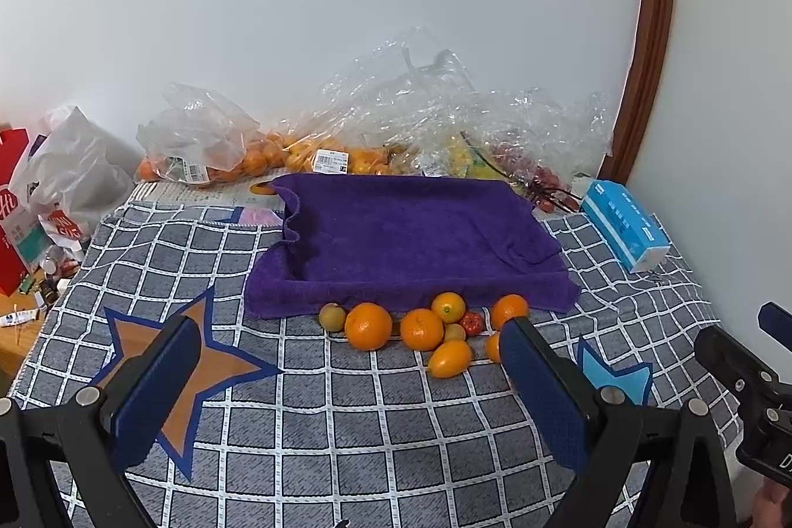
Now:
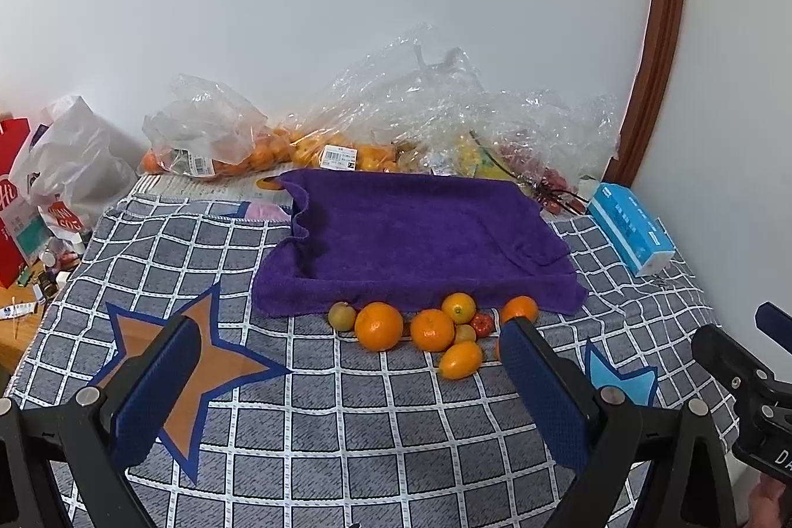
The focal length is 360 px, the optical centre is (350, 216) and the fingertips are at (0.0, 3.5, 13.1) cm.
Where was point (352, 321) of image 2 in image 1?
[342, 321]
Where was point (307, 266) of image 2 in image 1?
[299, 268]
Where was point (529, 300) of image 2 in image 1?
[519, 298]
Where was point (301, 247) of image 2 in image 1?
[292, 251]
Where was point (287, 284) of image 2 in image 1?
[278, 287]
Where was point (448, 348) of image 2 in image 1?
[437, 347]
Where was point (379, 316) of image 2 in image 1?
[367, 316]
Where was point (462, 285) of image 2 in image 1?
[452, 285]
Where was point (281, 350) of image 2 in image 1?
[272, 350]
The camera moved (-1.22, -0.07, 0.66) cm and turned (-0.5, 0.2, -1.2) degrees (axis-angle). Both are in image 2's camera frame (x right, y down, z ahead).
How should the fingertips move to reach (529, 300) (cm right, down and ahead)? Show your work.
In image 1: (519, 298)
Lens distortion: too large to triangulate
Estimated depth ≈ 32.1 cm
Right of the camera ≈ 17.9 cm
Down from the camera ≈ 8.4 cm
Offset = (right, down, depth) − fingertips = (17.9, 8.4, 32.1) − (0.0, 3.5, 13.1) = (17.9, 4.9, 19.0) cm
Is that point where the fingertips would close? no
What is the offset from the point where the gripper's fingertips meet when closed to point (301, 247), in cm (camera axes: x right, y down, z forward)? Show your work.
In image 1: (292, 251)
Lens distortion: small
With the camera's turn undone = (292, 251) rotated by (0.5, -0.2, 1.2) degrees = (290, 247)
Disparity in x = 290 − 301 = -11 px
Pixels from centre = 290 − 350 = -60 px
Depth = (focal length × move right − pixels from centre × move ahead) / disparity = (360 × (-1.22) − (-60) × 0.66) / (-11) = (-439.2 − (-39.6)) / (-11) = -399.6 / (-11) = 36.3 cm
Right of the camera = (x − centre x) × depth / focal length = (301 − 350) × 36.3 / 360 = -4.9 cm
Down from the camera = (y − centre y) × depth / focal length = (247 − 216) × 36.3 / 360 = 3.1 cm
Offset = (right, down, depth) − fingertips = (-4.9, 3.1, 36.3) − (0.0, 3.5, 13.1) = (-4.9, -0.4, 23.2) cm
Is that point where the fingertips would close? no
